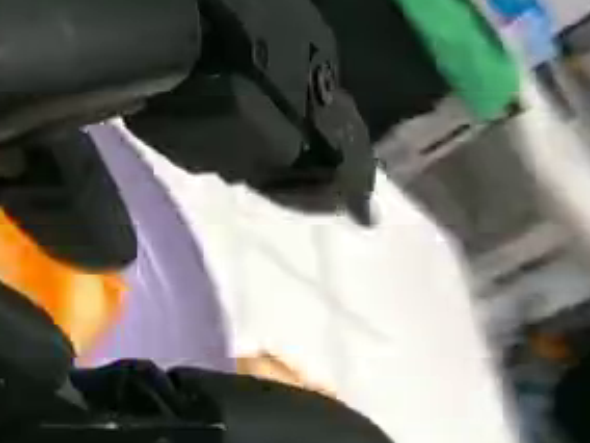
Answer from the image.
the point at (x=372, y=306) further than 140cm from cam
no
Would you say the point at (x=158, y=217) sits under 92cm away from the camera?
yes
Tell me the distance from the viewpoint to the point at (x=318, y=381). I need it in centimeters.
47.1cm
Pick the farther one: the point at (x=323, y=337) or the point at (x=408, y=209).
the point at (x=408, y=209)
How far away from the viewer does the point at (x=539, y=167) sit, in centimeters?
112.1cm
